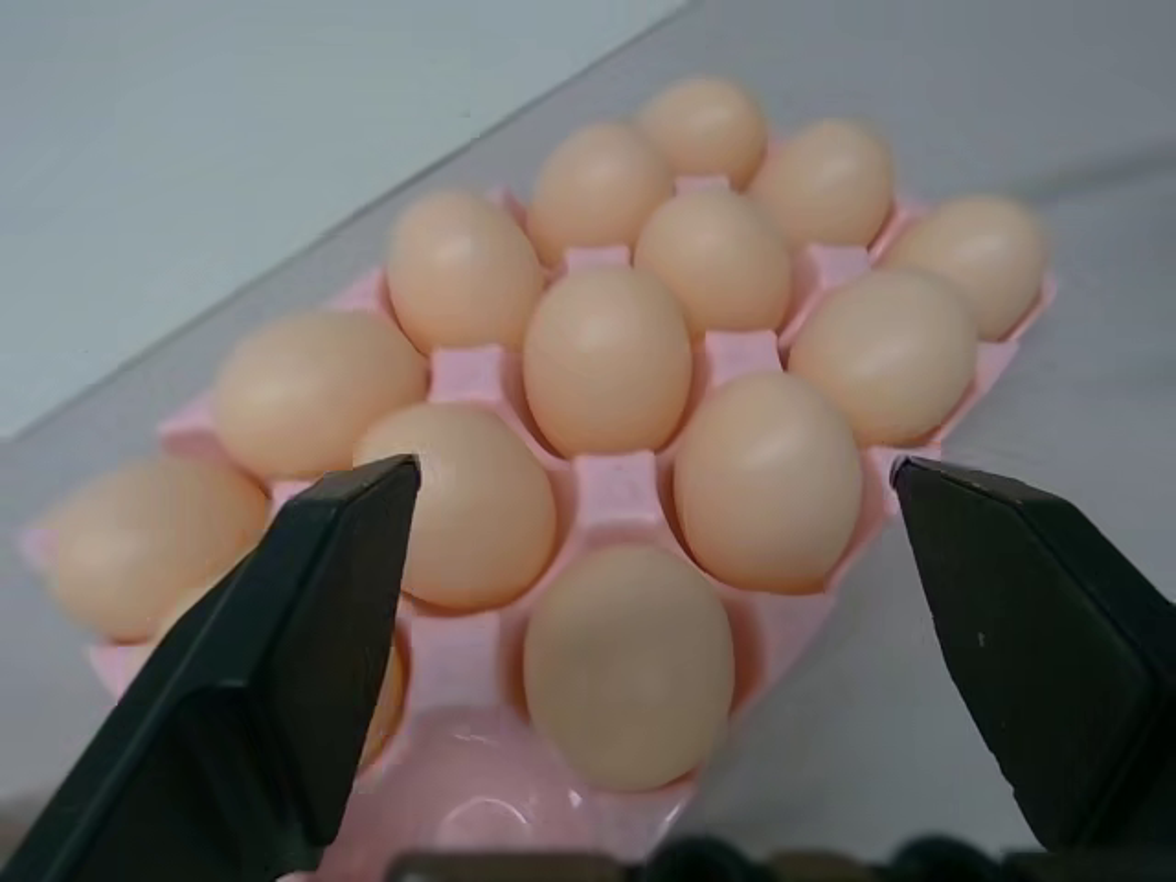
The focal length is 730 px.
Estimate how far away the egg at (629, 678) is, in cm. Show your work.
Real size: about 4.3 cm
Edges: (629, 544), (629, 791)
Apparent size = 791 - 544 = 247 px
Depth = focal length * real size / apparent size = 730 * 4.3 / 247 = 12.7 cm
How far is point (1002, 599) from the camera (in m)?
0.078
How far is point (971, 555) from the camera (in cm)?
8.5
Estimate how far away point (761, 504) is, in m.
0.137
